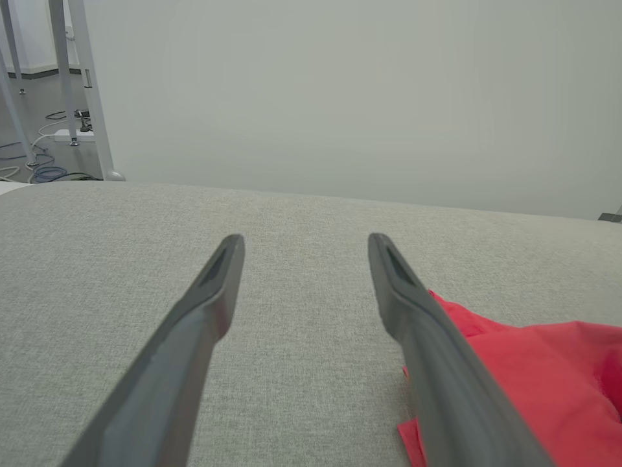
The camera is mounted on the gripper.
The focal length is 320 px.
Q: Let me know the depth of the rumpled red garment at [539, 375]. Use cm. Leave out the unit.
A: 21.3
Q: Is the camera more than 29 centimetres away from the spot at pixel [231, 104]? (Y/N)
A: Y.
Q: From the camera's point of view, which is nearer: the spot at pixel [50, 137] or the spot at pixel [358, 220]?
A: spot at pixel [358, 220]
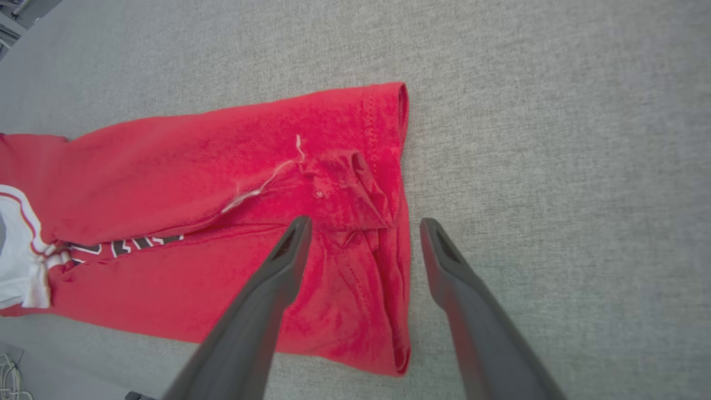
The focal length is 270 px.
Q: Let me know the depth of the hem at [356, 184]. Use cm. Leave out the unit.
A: 12.3
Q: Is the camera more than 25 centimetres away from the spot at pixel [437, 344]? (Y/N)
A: N.
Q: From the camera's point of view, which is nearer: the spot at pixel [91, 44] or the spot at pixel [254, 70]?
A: spot at pixel [254, 70]
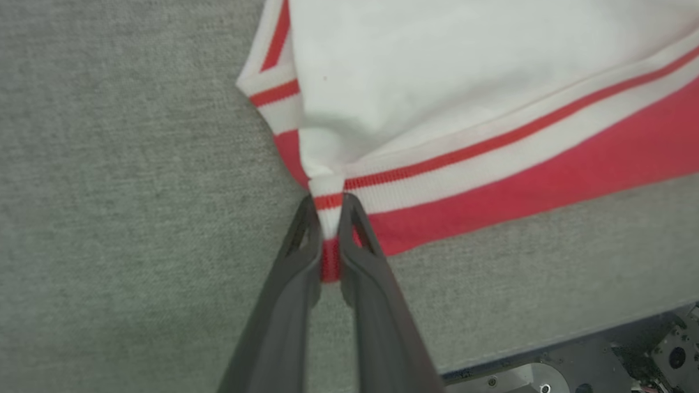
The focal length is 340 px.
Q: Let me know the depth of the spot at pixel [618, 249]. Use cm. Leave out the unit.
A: 12.7
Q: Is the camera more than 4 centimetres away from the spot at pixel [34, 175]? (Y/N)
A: Y.
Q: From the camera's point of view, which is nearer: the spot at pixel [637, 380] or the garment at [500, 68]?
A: garment at [500, 68]
